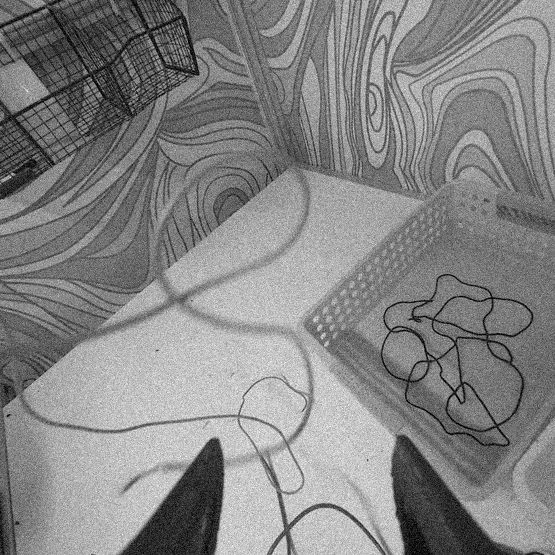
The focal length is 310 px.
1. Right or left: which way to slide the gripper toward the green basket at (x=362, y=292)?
right
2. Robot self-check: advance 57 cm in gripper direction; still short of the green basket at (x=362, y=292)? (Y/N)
N
